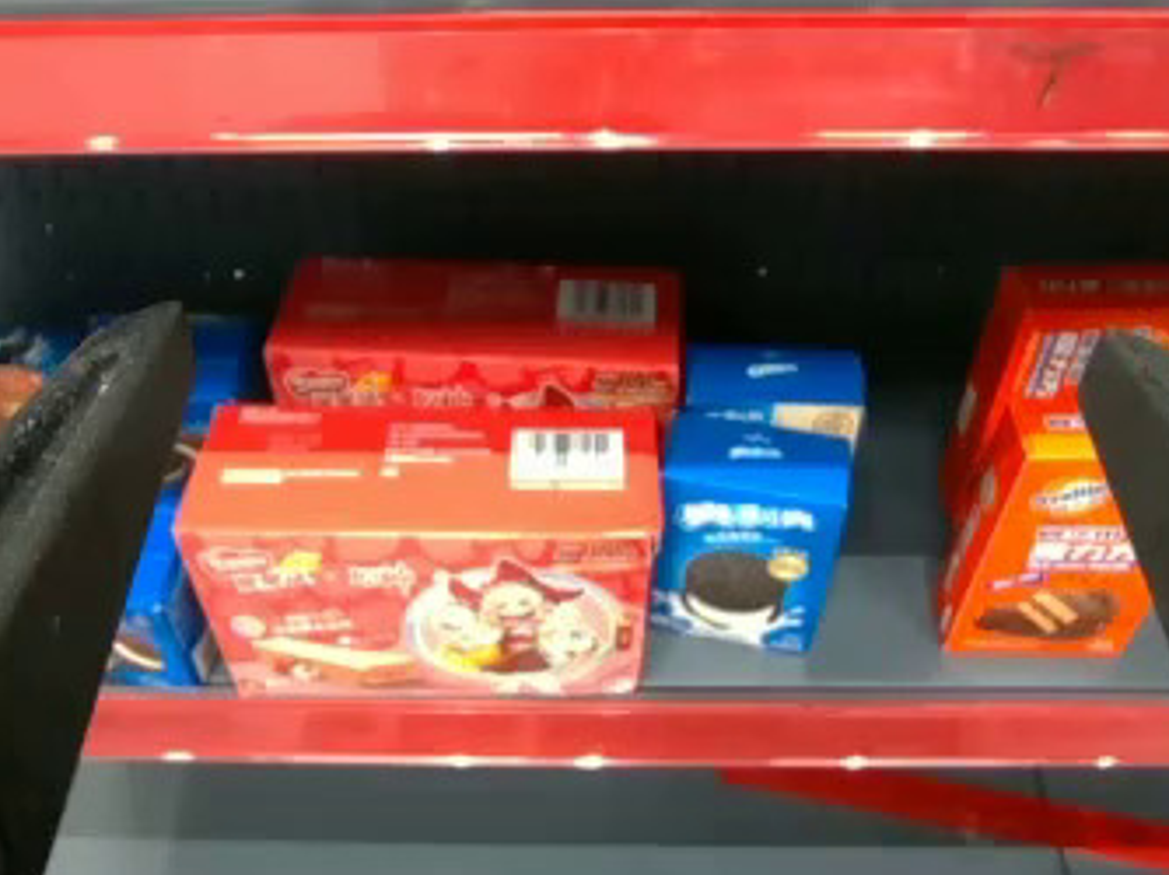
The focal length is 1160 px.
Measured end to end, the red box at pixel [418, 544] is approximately 22cm.
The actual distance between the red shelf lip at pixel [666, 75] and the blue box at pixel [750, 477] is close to 28cm.
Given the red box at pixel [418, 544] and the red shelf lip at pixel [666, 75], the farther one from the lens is the red box.
